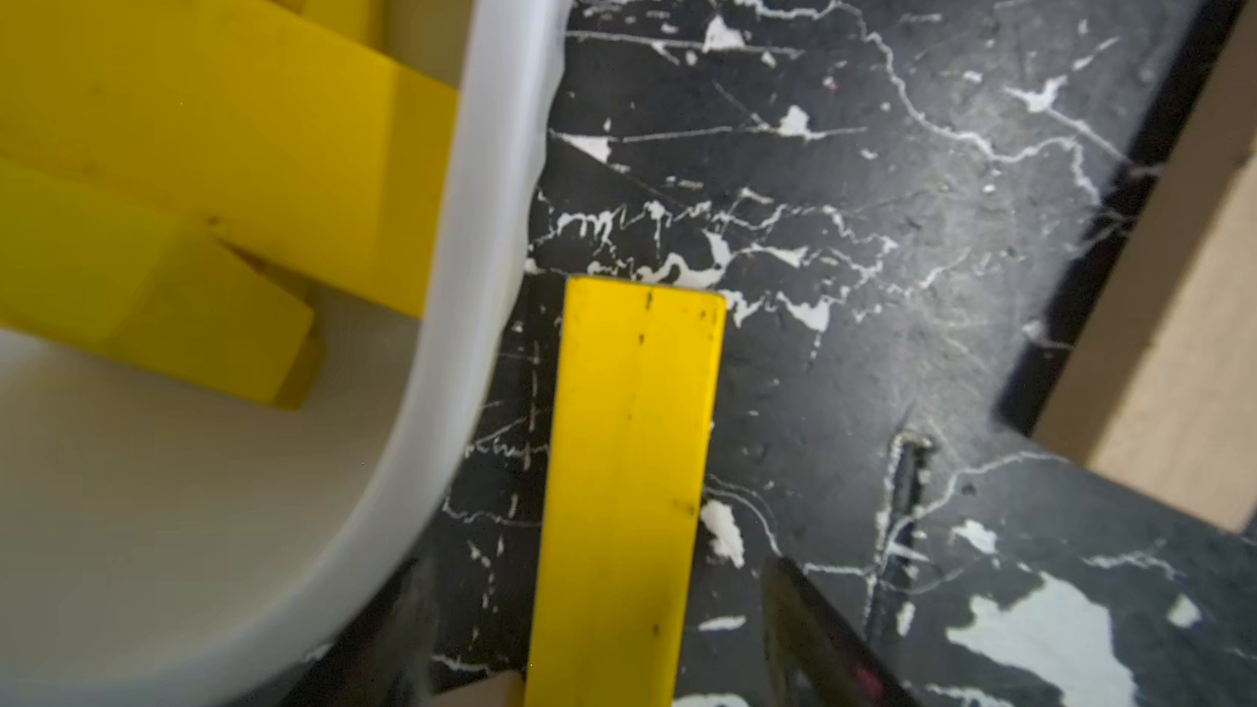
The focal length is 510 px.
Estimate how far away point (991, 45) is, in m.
0.099
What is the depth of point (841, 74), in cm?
10.1
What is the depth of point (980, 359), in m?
0.104
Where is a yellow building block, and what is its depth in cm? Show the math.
Pixel: (631, 499)
Edges: (544, 511), (696, 531)
Apparent span = √((696 − 544)² + (531 − 511)²) = 153 px
Real span ≈ 2.9 cm
Depth = focal length × real span / apparent span = 510 × 2.9 / 153 = 9.7 cm
